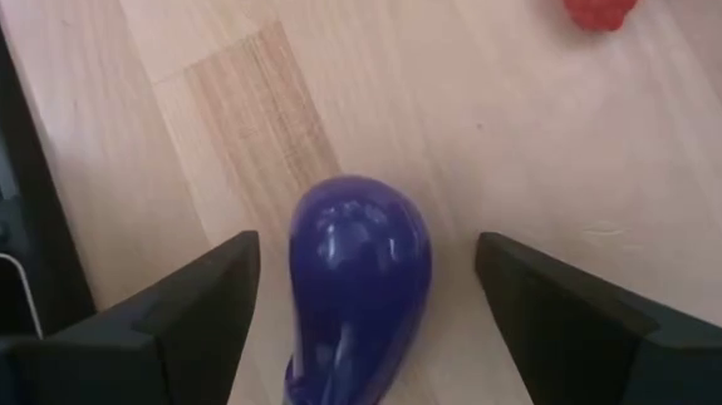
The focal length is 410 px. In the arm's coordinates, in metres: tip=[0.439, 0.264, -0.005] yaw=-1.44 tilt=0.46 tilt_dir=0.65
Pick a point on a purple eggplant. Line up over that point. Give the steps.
Purple eggplant: at (355, 277)
Going straight down, the gripper lands at: (379, 252)
Gap right in the picture ~ -0.002 m
Gap up in the picture ~ -0.003 m
Picture right, in the arm's axes = (cos(yaw), sin(yaw)) = (cos(-1.44), sin(-1.44)) = (0.130, -0.991)
Picture up, in the arm's axes = (-sin(yaw), cos(yaw)) = (0.991, 0.130)
Move = gap right * picture right + gap up * picture up = -0.002 * (0.130, -0.991) + (-0.003) * (0.991, 0.130) = (-0.003, 0.002) m
New position = tip + move = (0.439, 0.264) + (-0.003, 0.002) = (0.436, 0.266) m
Distance to move = sqrt((-0.003)**2 + 0.002**2) = 0.004 m
Lined up already (within 0.02 m)? 0.004 < 0.02, so yes
